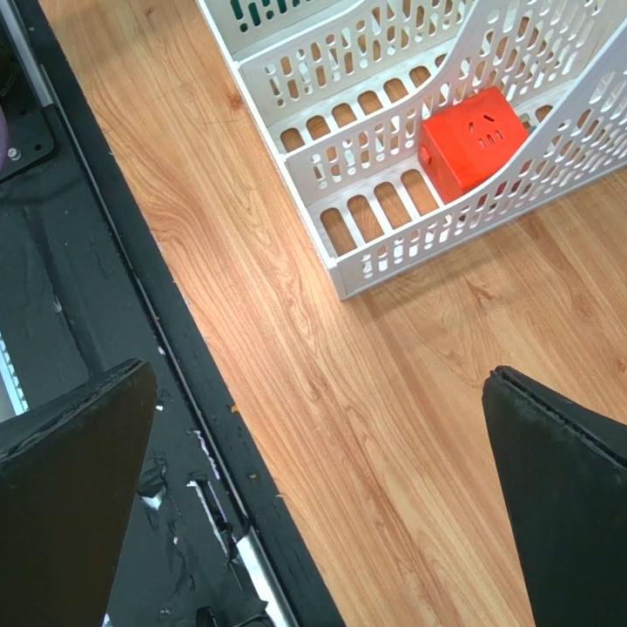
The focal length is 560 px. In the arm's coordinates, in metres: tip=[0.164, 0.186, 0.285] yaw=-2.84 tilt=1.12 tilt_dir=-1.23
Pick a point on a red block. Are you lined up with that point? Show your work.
Red block: at (473, 133)
Going straight down, the gripper lands at: (357, 421)
Offset right in the image ≈ 0.086 m
Offset up in the image ≈ 0.189 m
Image right, in the arm's axes = (cos(yaw), sin(yaw)) = (cos(-2.84), sin(-2.84)) = (-0.955, -0.297)
Image up, in the arm's axes = (-sin(yaw), cos(yaw)) = (0.297, -0.955)
Move = offset right · image right + offset up · image up = 0.086 · (-0.955, -0.297) + 0.189 · (0.297, -0.955) = (-0.026, -0.206) m
Goal = tip + move = (0.164, 0.186) + (-0.026, -0.206) = (0.138, -0.020) m
Length of the move = √((-0.026)² + (-0.206)²) = 0.208 m
Lined up (within 0.02 m)? 0.208 ≥ 0.02, so no
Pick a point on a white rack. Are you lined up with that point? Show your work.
White rack: at (349, 66)
Going straight down, the gripper lands at: (357, 421)
Offset right in the image ≈ 0.000 m
Offset up in the image ≈ 0.285 m
Image right, in the arm's axes = (cos(yaw), sin(yaw)) = (cos(-2.84), sin(-2.84)) = (-0.955, -0.297)
Image up, in the arm's axes = (-sin(yaw), cos(yaw)) = (0.297, -0.955)
Move = offset right · image right + offset up · image up = 0.000 · (-0.955, -0.297) + 0.285 · (0.297, -0.955) = (0.085, -0.272) m
Goal = tip + move = (0.164, 0.186) + (0.085, -0.272) = (0.249, -0.086) m
Length of the move = √(0.085² + (-0.272)²) = 0.285 m
Lined up (within 0.02 m)? 0.285 ≥ 0.02, so no
